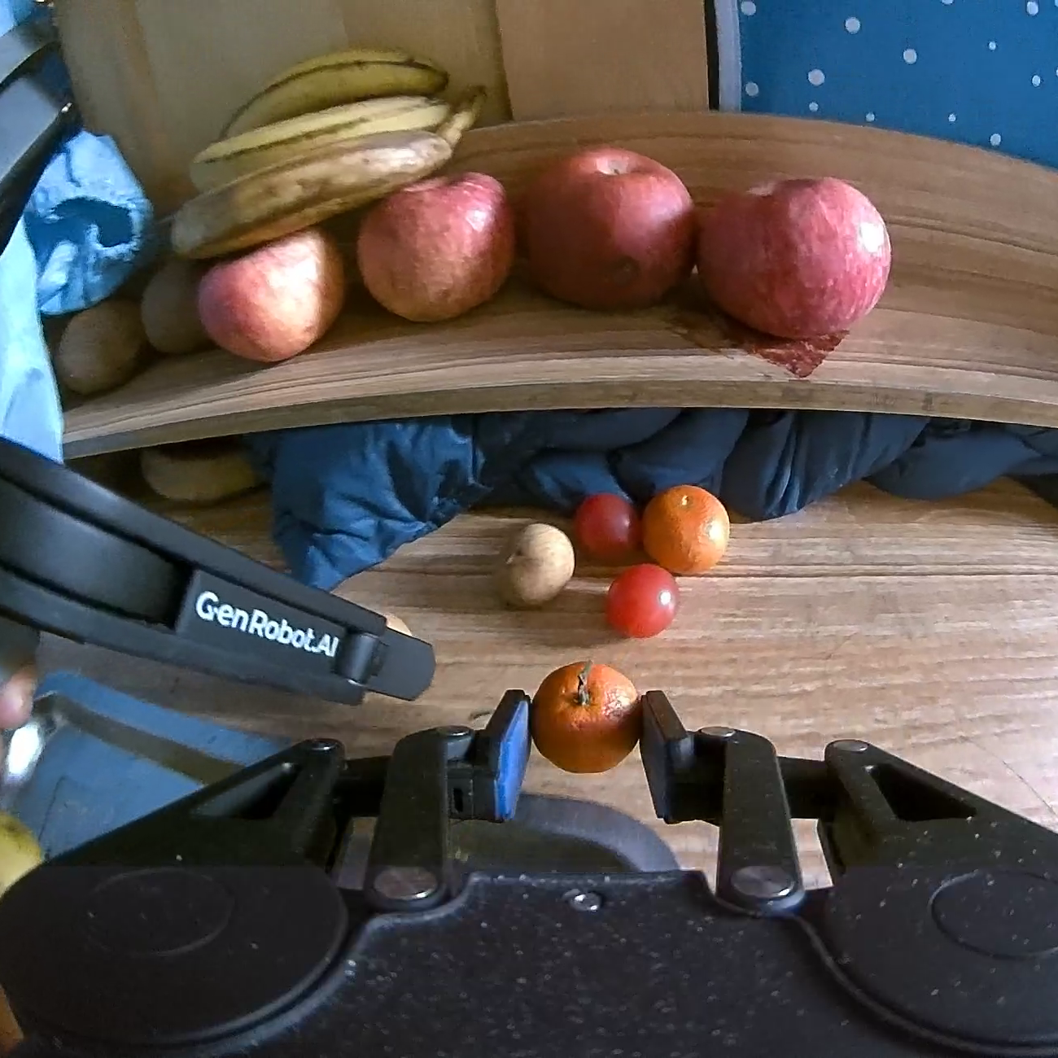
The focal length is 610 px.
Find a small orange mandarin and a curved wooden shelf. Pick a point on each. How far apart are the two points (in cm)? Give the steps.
Small orange mandarin: pixel (584, 717), depth ≈ 12.8 cm
Curved wooden shelf: pixel (497, 375), depth ≈ 20.2 cm
Offset across the image ≈ 10.2 cm
Depth offset = 20.2 - 12.8 = 7.4 cm
Total distance = √(offset across the image² + depth offset²) = √(10.2² + 7.4²) = 12.6 cm
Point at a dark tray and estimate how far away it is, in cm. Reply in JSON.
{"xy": [115, 766], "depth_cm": 18.2}
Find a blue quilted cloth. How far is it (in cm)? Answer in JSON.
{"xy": [383, 497], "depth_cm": 23.0}
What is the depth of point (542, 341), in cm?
21.3
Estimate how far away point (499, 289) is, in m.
0.241
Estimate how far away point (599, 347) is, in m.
0.206
